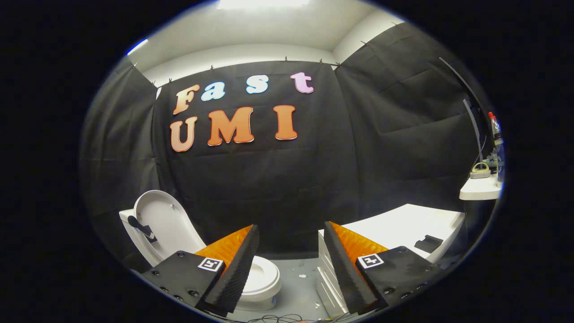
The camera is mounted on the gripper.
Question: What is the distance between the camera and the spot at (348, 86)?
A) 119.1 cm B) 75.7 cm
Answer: A

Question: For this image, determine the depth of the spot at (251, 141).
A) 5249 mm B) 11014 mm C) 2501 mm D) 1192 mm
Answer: D

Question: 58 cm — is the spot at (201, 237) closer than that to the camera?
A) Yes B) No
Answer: B

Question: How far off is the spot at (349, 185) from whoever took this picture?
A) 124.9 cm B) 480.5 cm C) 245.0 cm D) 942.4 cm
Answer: A

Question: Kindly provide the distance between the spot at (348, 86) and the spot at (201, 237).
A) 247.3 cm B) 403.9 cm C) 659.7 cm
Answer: A

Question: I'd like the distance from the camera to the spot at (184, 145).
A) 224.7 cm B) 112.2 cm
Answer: B

